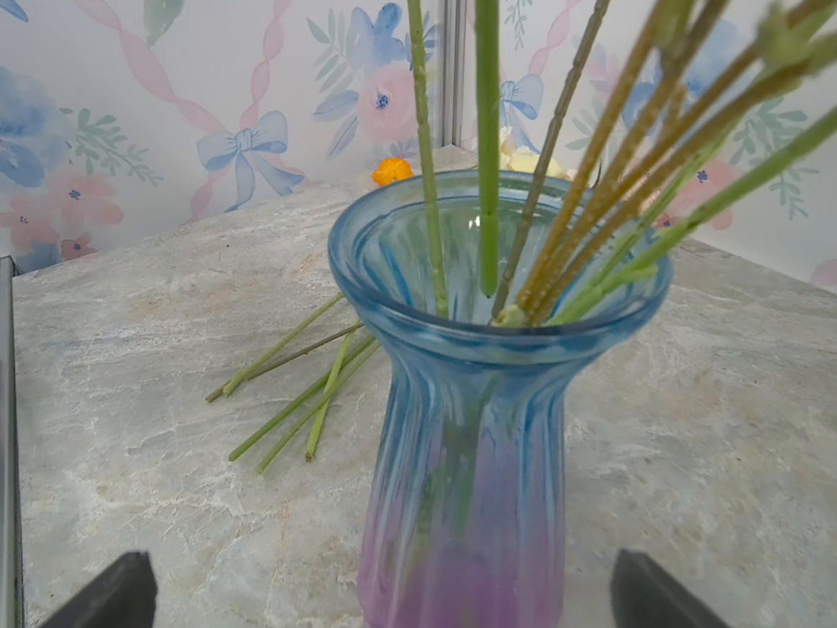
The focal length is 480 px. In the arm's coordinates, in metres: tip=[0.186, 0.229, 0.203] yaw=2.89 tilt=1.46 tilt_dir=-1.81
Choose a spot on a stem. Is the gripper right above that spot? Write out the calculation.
Stem: at (244, 373)
Spot straight below the gripper: below the picture
Error right in the picture ≈ -0.127 m
Error up in the picture ≈ 0.279 m
Picture right, in the arm's axes = (cos(yaw), sin(yaw)) = (cos(2.89), sin(2.89)) = (-0.969, 0.249)
Picture up, in the arm's axes = (-sin(yaw), cos(yaw)) = (-0.249, -0.969)
Move = error right · picture right + error up · picture up = -0.127 · (-0.969, 0.249) + 0.279 · (-0.249, -0.969) = (0.054, -0.302) m
New position = tip + move = (0.186, 0.229) + (0.054, -0.302) = (0.240, -0.073) m
Distance to move = √(0.054² + (-0.302)²) = 0.307 m
Lined up (within 0.02 m)? 0.307 ≥ 0.02, so no
